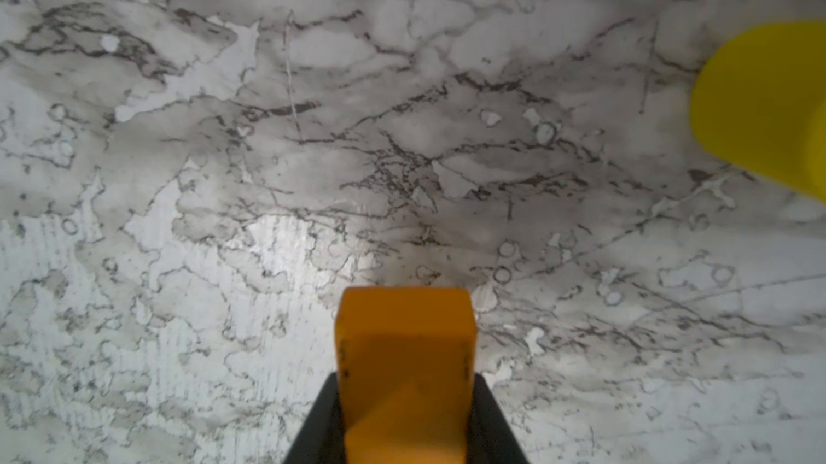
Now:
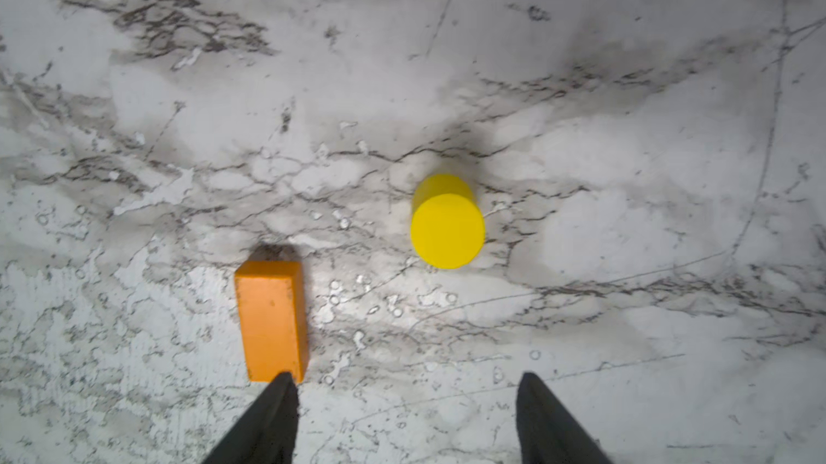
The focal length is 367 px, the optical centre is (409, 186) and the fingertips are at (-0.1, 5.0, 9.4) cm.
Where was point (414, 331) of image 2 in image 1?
[636, 329]
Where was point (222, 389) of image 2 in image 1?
[301, 406]
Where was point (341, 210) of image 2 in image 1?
[542, 108]
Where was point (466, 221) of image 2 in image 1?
out of view
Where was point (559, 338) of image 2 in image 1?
out of view
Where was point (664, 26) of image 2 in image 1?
out of view
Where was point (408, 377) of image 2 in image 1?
[609, 399]
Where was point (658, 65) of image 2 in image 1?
out of view
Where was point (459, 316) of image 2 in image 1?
[727, 305]
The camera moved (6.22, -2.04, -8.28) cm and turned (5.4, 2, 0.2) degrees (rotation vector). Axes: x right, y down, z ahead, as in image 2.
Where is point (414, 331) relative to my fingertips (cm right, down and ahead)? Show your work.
In image 1: (636, 329)
Lens distortion: small
With the camera's turn undone = (636, 329) rotated by (-5.4, -2, -0.2) degrees = (628, 366)
Disparity in x = 628 − 414 = 214 px
Pixels from centre = 628 − 409 = 219 px
Depth = (focal length × move right − pixels from centre × move ahead) ÷ disparity = (367 × 6.22 − 219 × (-8.28)) ÷ 214 = (2282.74 − (-1813.32)) ÷ 214 = 4096.06 ÷ 214 = 19.1 cm
Right of the camera ≈ 0.2 cm
Down from the camera ≈ 7.1 cm
From the fingertips = (right, down, depth) − fingertips = (0.2, 7.1, 19.1) − (-0.1, 5.0, 9.4) = (0.3, 2.1, 9.7) cm
Between the fingers? no
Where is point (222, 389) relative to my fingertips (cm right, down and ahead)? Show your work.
In image 1: (301, 406)
Lens distortion: small
With the camera's turn undone = (301, 406) rotated by (-5.4, -2, -0.2) degrees = (280, 459)
Disparity in y = 459 − 389 = 70 px
Pixels from centre = 459 − 186 = 273 px
Depth = (focal length × move down − pixels from centre × move ahead) ÷ disparity = (367 × (-2.04) − 273 × (-8.28)) ÷ 70 = (-748.68 − (-2260.44)) ÷ 70 = 1511.76 ÷ 70 = 21.6 cm
Right of the camera ≈ -11.0 cm
Down from the camera ≈ 11.3 cm
From the fingertips = (right, down, depth) − fingertips = (-11.0, 11.3, 21.6) − (-0.1, 5.0, 9.4) = (-10.9, 6.3, 12.2) cm
Between the fingers? no
